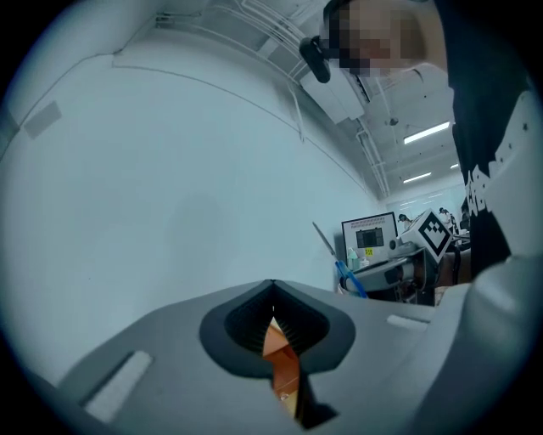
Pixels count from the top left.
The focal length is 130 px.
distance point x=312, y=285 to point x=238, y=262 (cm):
56.6
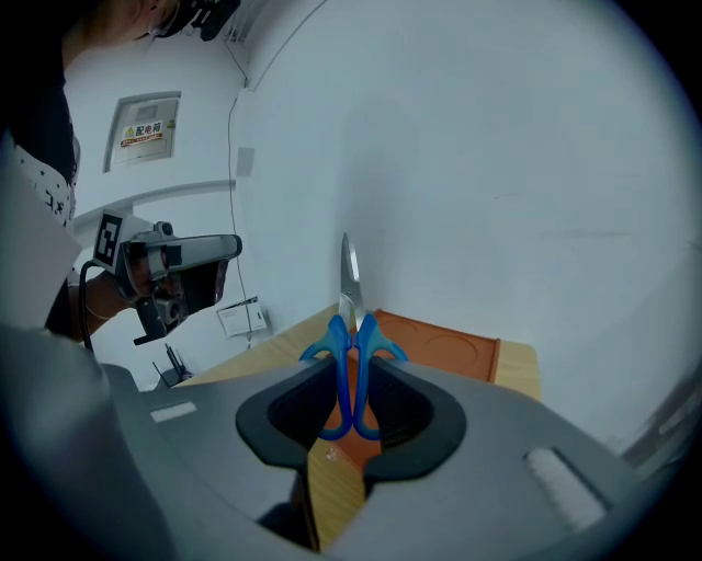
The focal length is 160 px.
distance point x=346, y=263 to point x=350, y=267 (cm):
0.5
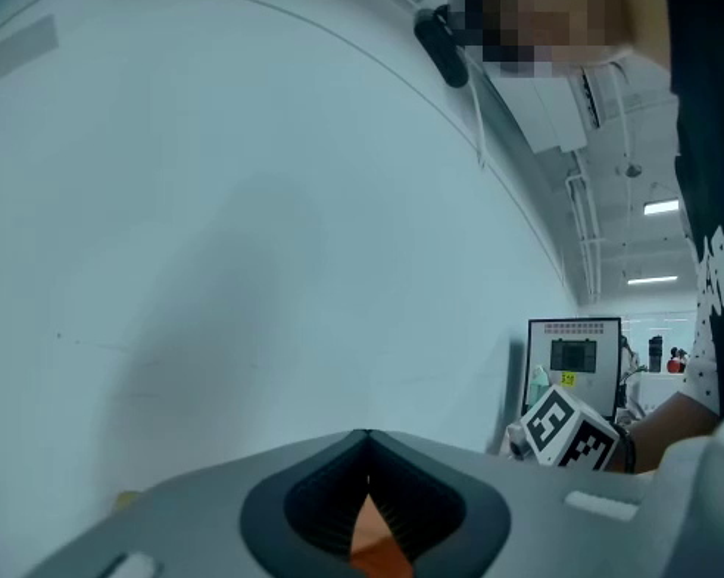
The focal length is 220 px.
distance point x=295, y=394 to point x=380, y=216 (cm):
47.0
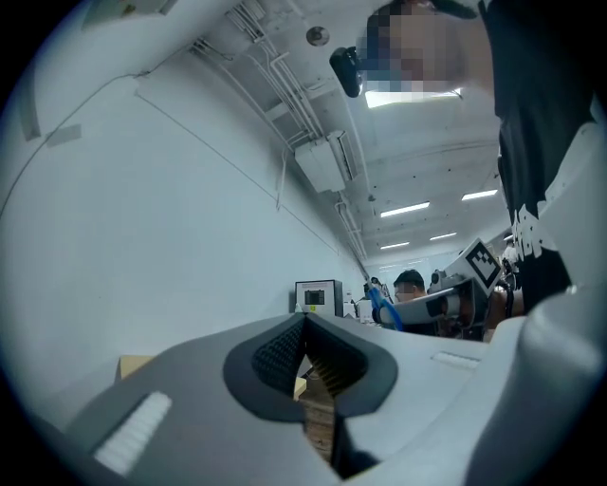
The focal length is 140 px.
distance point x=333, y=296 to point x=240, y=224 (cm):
103.5
